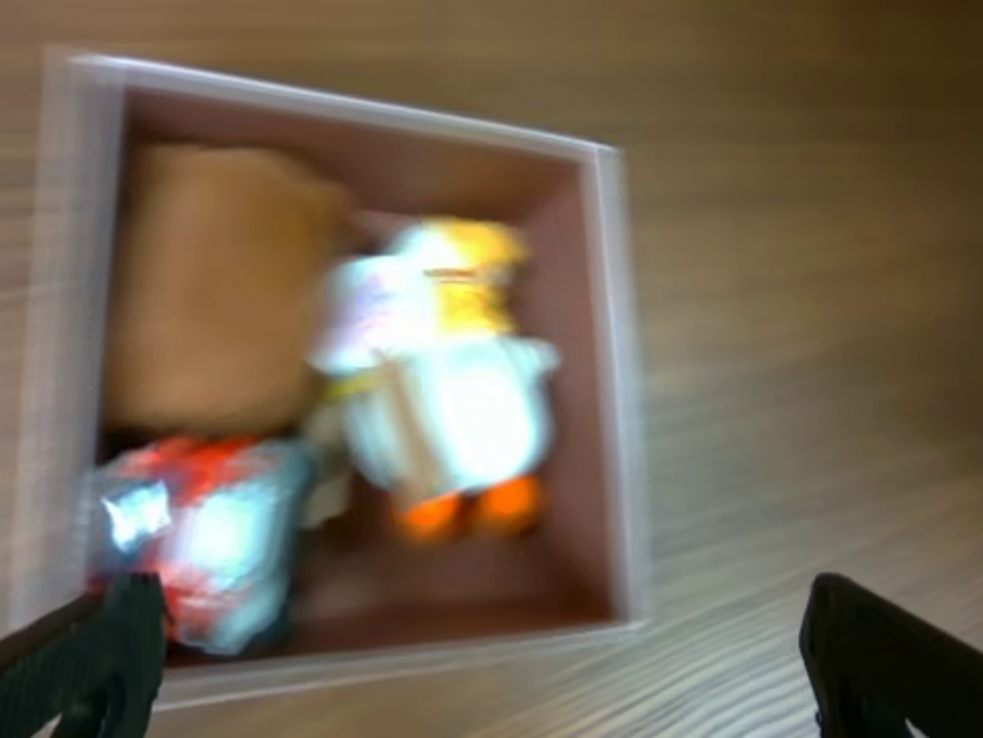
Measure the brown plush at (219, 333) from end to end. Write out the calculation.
Actual span ≈ 9.8 cm
Endpoints: (209, 433), (240, 150)
Span in pixels = √((240 - 209)² + (433 - 150)²) = 285 px
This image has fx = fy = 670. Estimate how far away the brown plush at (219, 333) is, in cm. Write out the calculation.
Distance from the camera = focal length × actual span / span in pixels = 670 × 9.8 / 285 = 23.0 cm
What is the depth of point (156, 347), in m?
0.210
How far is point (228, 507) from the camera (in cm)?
21.3
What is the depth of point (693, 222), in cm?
39.8
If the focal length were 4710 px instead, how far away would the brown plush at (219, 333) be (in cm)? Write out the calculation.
Distance from the camera = focal length × actual span / span in pixels = 4710 × 9.8 / 285 = 162.0 cm
